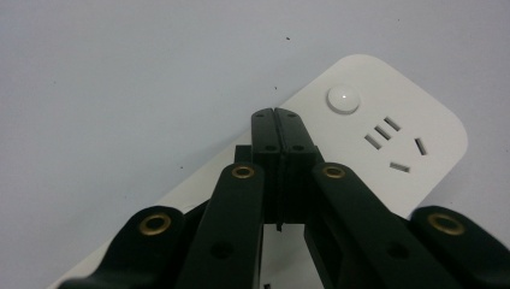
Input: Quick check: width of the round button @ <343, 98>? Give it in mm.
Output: 14mm.
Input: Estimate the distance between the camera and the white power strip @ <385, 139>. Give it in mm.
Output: 109mm.
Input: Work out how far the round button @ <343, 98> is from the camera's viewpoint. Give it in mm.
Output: 115mm.
